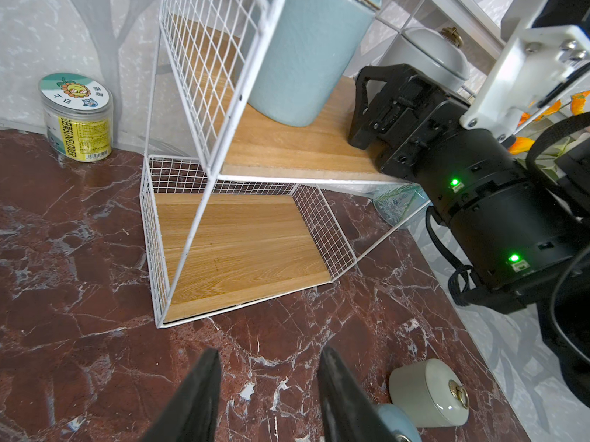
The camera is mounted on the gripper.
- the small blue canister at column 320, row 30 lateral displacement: 3.0cm to the right.
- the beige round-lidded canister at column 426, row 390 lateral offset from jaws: 21.8cm to the right.
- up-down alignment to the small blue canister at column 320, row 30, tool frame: 11.6cm up.
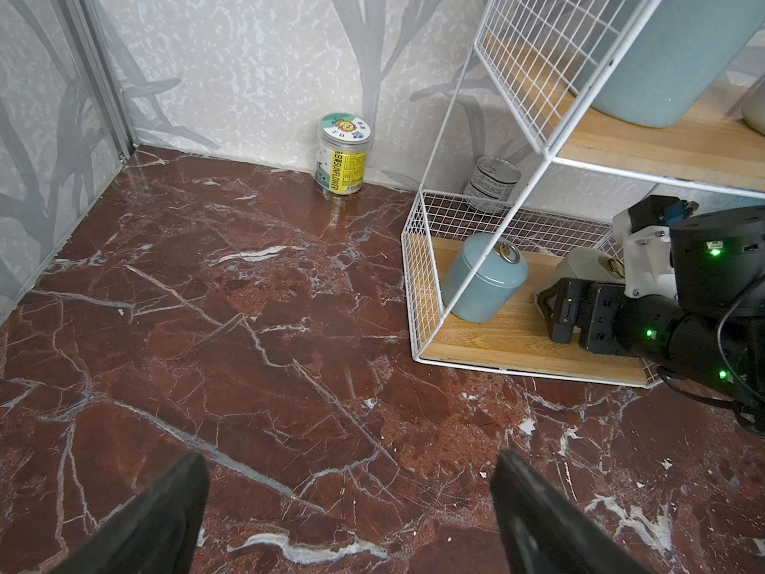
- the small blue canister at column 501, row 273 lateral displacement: 16.2cm to the right.
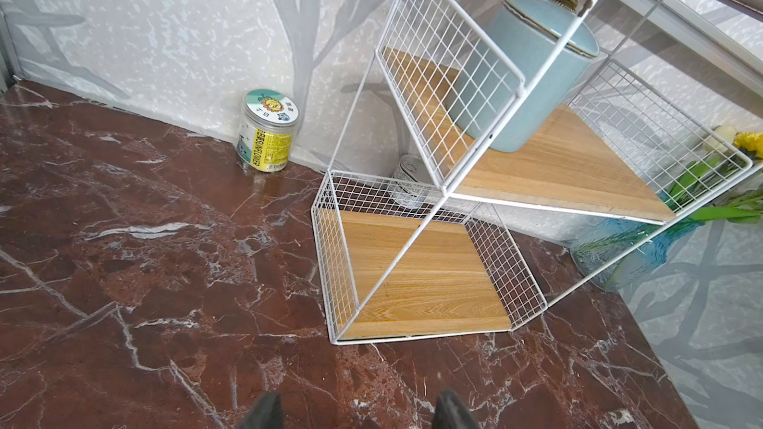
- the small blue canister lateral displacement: 11.5cm to the right.
